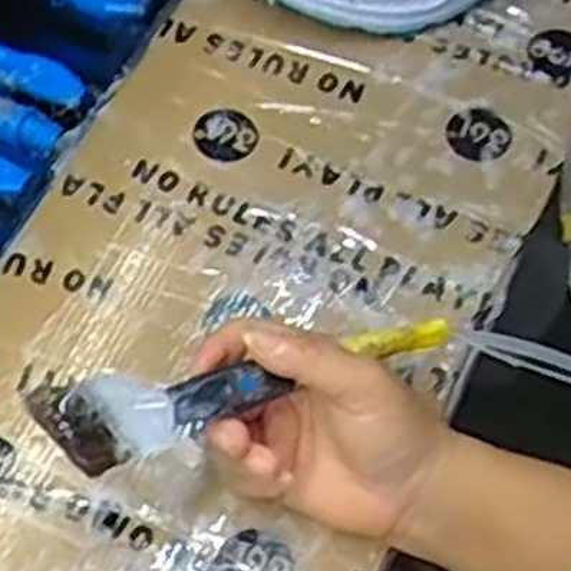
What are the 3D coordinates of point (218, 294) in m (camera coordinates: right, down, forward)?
(-0.033, 0.005, 0.536)

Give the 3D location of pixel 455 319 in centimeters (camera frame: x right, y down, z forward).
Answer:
(8.6, 1.7, 54.4)

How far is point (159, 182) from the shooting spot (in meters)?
0.57

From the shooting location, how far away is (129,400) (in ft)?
1.39

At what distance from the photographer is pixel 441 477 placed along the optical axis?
0.45 meters

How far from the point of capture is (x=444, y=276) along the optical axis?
551 mm

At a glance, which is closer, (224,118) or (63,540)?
(63,540)

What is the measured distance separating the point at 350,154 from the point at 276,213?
0.06 meters

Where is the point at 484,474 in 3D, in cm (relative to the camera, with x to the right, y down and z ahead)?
(8.4, 8.0, 45.1)

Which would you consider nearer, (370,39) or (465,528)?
(465,528)

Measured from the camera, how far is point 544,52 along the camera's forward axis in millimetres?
627

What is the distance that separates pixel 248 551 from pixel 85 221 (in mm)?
193

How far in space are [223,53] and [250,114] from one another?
0.144 ft

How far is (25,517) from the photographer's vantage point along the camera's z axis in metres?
0.48

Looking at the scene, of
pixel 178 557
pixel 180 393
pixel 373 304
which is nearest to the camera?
pixel 180 393

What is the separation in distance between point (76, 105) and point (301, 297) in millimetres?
204

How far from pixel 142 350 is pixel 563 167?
0.803ft

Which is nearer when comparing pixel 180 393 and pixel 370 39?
pixel 180 393

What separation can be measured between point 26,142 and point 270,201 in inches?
6.27

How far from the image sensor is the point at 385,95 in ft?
1.98

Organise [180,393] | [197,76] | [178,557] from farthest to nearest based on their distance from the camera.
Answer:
[197,76]
[178,557]
[180,393]

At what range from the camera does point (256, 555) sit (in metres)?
0.48

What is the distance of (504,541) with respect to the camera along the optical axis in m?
0.45
